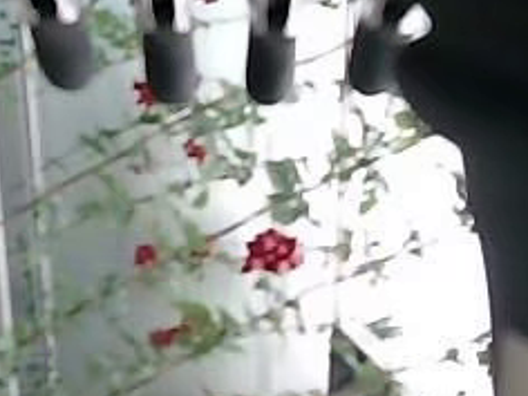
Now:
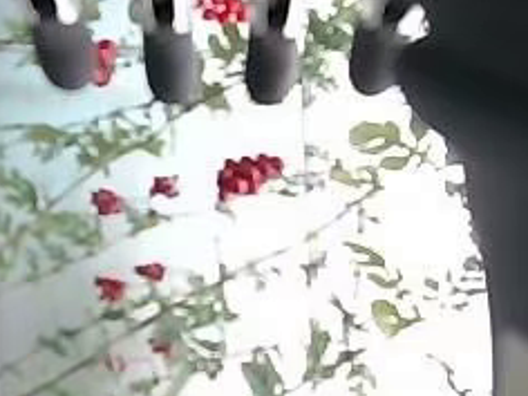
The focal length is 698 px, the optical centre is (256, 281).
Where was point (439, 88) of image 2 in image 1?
on the gripper
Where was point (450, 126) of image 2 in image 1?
on the gripper
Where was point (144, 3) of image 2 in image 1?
on the gripper
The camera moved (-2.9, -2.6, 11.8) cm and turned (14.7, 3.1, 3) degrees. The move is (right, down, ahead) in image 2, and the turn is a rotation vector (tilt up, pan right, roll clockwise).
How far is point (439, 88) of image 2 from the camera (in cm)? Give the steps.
In image 1: it moves with the camera, so can't triangulate
Depth ~ 8.0 cm
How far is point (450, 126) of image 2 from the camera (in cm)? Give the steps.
In image 1: it moves with the camera, so can't triangulate
Depth ~ 8.1 cm
